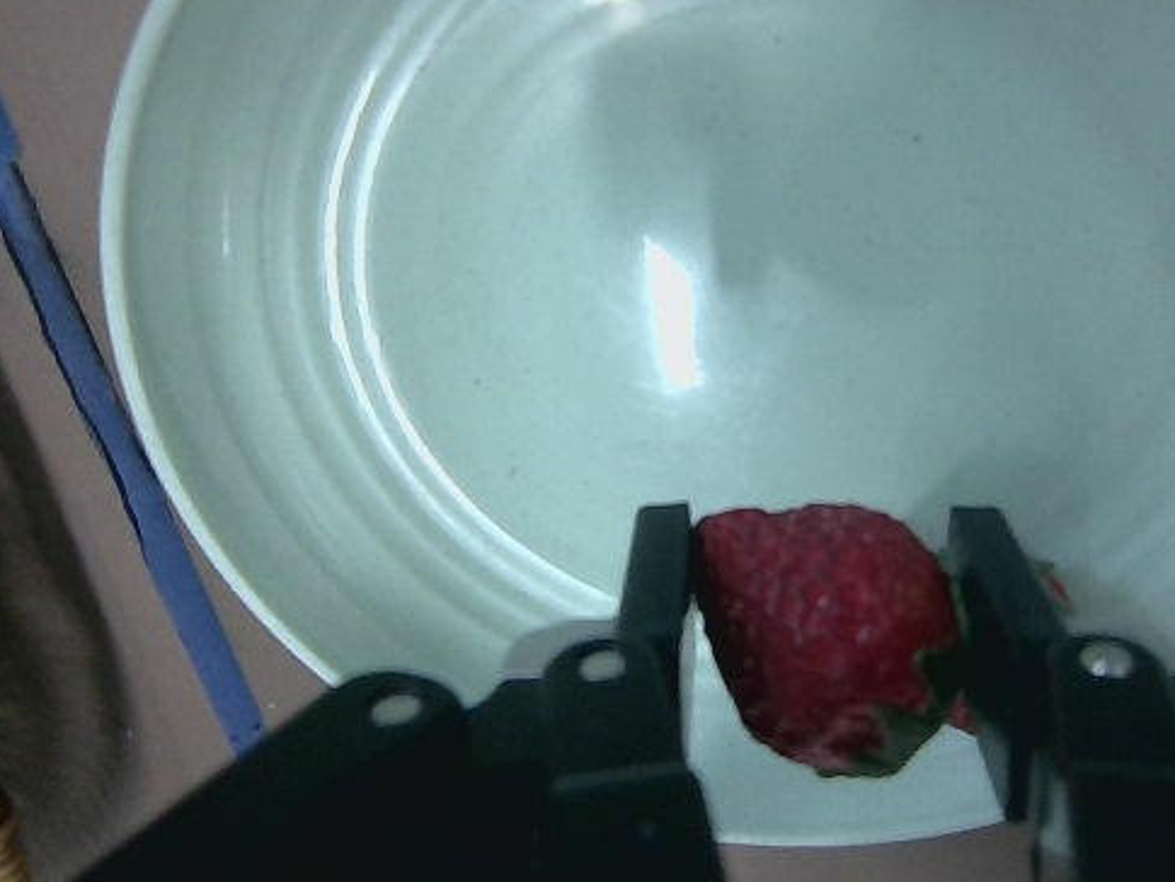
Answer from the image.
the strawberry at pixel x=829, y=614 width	3.0 centimetres
